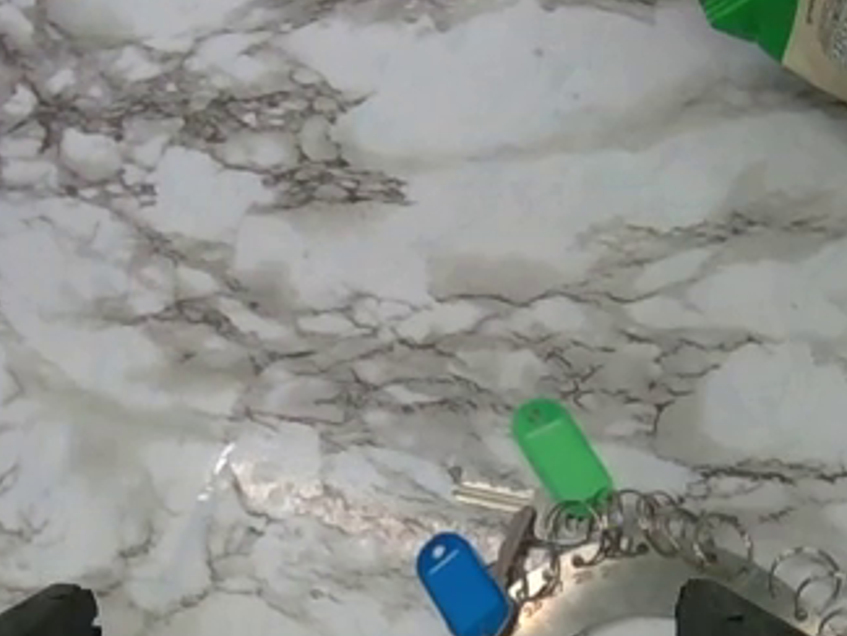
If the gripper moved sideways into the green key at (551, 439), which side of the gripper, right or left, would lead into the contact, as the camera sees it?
Right
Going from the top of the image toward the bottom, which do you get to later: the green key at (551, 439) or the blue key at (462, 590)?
The blue key
